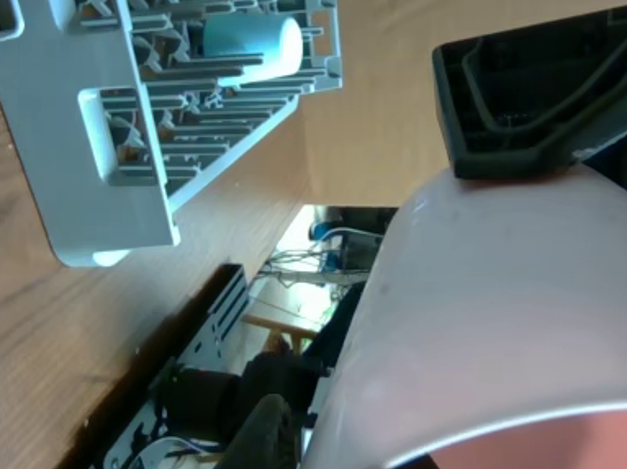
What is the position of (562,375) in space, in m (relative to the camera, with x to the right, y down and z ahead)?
(0.030, 0.017, 0.063)

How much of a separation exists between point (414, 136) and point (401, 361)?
84.2 centimetres

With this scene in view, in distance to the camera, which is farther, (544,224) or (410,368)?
(544,224)

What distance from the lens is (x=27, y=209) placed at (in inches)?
14.37

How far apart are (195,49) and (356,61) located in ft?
1.280

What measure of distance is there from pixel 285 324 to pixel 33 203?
6.617 feet

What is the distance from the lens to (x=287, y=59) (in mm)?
531

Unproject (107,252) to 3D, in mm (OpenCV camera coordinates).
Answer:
(-152, 13, 394)

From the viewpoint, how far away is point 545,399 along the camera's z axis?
0.060m

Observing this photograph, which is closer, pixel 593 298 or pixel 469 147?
pixel 593 298

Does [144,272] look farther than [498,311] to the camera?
Yes

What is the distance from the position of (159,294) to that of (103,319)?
8.4 cm

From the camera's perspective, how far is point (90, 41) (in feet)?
1.006

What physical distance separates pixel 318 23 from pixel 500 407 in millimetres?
767

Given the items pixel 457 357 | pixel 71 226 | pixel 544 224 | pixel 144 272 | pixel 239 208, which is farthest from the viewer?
pixel 239 208

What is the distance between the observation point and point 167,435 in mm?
480

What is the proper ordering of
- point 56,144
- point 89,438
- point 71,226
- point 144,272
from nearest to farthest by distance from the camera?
point 56,144
point 71,226
point 89,438
point 144,272

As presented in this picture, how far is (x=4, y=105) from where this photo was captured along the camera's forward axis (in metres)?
0.339

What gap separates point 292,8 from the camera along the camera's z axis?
72.7 centimetres

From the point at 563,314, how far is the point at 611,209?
2.07 inches

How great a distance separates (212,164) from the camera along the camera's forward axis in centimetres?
45.5

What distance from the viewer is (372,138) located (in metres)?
0.907

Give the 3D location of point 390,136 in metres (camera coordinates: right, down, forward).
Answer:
(0.130, -0.166, 0.897)
